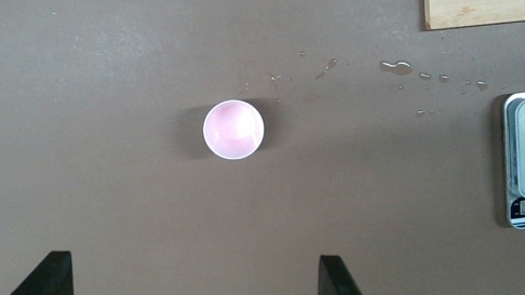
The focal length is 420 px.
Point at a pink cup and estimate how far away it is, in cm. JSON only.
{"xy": [234, 126], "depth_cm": 61.5}
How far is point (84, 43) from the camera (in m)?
0.601
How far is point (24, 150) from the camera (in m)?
0.624
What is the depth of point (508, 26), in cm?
59.3
